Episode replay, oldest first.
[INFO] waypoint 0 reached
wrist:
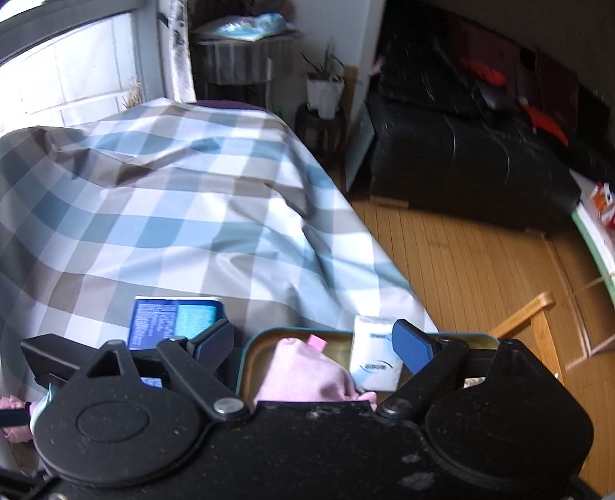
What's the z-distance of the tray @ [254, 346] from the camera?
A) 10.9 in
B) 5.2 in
A
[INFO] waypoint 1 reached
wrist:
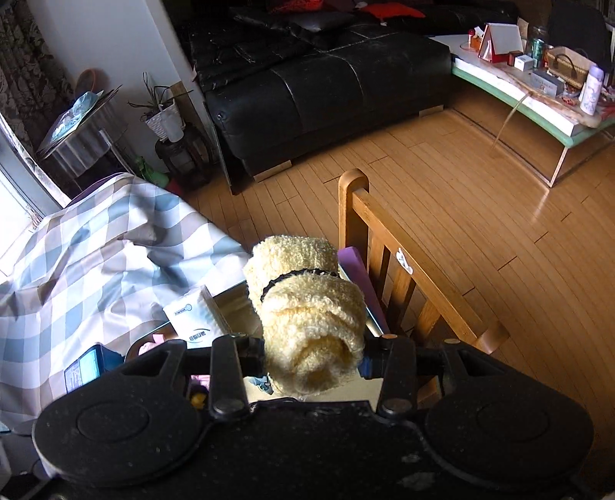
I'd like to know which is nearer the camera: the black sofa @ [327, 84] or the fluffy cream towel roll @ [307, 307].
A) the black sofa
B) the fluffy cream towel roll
B
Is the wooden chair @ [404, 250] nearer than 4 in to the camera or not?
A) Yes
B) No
B
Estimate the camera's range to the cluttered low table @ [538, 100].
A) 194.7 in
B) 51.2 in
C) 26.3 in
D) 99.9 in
C
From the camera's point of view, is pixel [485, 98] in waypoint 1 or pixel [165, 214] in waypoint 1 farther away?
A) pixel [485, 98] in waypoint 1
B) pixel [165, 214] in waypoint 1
A
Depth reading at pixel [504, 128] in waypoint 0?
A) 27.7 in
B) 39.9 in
B
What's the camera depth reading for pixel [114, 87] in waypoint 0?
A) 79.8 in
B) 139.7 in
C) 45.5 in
A
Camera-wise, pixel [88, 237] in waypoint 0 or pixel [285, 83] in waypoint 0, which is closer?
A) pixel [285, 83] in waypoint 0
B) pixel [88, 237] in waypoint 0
B
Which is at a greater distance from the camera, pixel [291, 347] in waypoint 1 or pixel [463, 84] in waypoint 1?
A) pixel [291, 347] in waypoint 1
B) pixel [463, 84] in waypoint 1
B
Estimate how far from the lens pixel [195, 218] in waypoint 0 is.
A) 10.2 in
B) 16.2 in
B
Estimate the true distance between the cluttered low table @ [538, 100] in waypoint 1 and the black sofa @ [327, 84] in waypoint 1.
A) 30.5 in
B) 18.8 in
A
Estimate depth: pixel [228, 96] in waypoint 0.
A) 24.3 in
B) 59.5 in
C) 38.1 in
C
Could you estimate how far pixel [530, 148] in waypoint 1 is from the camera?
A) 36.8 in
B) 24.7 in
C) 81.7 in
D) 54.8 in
A
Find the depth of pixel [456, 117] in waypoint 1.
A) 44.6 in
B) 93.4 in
A
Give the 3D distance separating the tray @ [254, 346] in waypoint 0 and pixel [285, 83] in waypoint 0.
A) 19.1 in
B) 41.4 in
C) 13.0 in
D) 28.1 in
B
